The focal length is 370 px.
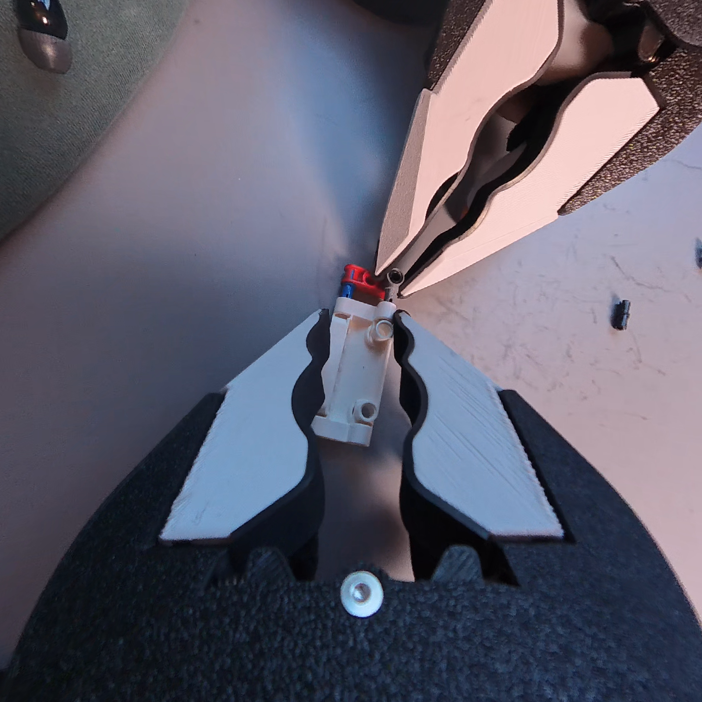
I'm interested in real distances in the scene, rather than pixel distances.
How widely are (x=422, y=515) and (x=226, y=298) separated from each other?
114 mm

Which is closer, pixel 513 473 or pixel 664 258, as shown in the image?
pixel 513 473

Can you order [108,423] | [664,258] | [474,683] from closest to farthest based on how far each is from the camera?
[474,683] → [108,423] → [664,258]

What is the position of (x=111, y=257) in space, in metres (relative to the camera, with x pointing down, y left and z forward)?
(-0.035, 0.090, 0.145)

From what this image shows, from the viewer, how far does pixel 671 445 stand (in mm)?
176

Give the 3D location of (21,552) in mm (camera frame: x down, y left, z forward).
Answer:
(61, 100, 117)

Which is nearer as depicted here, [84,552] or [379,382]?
[84,552]

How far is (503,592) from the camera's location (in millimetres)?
51

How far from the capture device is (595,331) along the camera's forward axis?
0.184 metres

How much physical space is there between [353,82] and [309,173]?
6.1 cm

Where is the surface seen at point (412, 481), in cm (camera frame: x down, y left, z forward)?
(2.5, -1.2, 7.1)

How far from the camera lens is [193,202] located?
0.516 feet

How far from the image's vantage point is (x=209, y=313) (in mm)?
147

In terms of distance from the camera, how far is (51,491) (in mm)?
123

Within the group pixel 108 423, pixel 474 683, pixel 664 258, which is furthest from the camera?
pixel 664 258

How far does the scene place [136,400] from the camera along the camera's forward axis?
134mm

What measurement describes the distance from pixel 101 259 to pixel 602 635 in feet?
0.574

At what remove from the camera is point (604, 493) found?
68 millimetres

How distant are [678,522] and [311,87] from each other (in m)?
0.269

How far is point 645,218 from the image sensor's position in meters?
0.211

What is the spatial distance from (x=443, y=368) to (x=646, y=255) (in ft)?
0.600

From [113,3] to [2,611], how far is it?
8.16 inches
